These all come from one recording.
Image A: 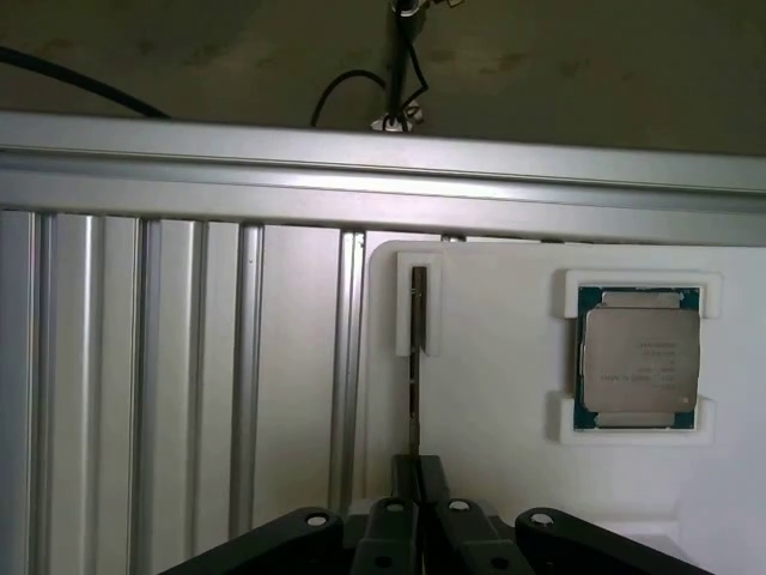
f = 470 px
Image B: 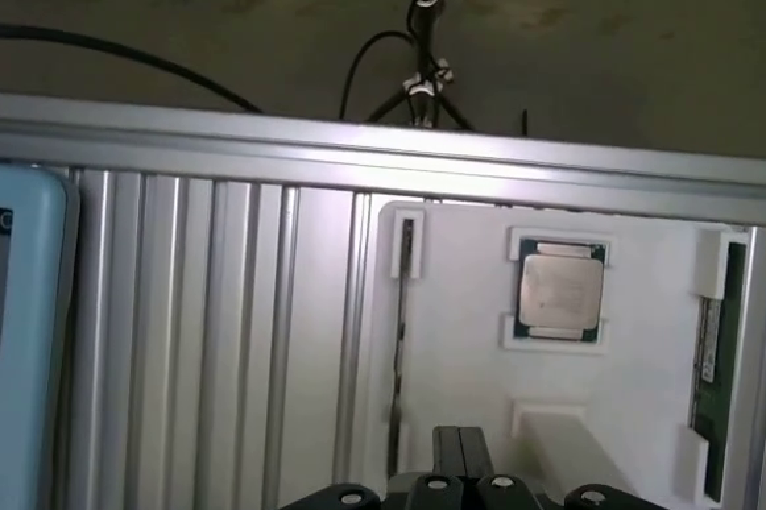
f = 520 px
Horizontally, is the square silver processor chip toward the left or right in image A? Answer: right
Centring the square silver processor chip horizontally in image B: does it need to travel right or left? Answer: left
